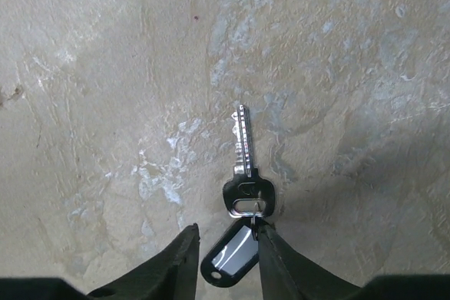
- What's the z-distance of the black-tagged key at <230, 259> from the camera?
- Around 16.7cm.
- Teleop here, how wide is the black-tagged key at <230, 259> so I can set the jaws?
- My estimate is 2.2cm.
